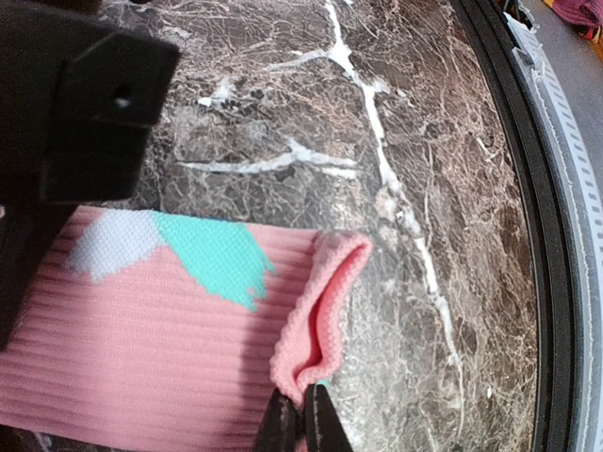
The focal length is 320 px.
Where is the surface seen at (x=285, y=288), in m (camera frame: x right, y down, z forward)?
(-0.003, 0.020, 0.107)

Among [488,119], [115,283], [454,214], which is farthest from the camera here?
[488,119]

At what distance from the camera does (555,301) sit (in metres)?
0.145

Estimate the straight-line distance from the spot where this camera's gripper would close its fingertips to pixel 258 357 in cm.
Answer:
1.9

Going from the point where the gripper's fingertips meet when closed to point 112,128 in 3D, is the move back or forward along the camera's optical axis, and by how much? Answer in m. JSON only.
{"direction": "back", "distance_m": 0.052}

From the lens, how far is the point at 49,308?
84mm

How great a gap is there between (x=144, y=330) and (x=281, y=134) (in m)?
0.091

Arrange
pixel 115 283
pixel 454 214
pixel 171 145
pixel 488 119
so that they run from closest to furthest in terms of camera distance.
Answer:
pixel 115 283
pixel 171 145
pixel 454 214
pixel 488 119

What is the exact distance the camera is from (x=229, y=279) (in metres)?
0.103

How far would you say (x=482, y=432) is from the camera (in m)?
0.114

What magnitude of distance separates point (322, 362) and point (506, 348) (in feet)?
0.343

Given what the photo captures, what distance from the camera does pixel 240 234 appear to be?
0.355ft

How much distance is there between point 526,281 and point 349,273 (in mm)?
115

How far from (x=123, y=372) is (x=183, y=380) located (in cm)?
2.0

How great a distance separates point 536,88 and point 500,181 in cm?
12.5

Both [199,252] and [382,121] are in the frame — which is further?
[382,121]

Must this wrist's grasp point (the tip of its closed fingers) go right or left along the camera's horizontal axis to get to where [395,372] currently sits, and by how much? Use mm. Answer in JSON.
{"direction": "right", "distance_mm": 37}

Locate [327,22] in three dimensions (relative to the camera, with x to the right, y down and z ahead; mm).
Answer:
(19, -116, 158)

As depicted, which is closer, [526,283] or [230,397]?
[230,397]

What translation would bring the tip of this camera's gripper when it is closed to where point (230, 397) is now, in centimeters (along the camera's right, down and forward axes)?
(-2.3, 0.1, 0.0)

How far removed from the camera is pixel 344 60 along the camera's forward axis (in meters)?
0.151

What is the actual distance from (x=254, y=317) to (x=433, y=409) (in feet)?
0.284

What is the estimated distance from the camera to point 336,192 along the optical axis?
12.8 centimetres

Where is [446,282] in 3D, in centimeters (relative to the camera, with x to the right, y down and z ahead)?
(6.7, 2.4, 13.0)

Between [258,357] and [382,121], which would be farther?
[382,121]

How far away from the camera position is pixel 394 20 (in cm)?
17.4

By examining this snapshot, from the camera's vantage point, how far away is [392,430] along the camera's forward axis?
10.7 cm
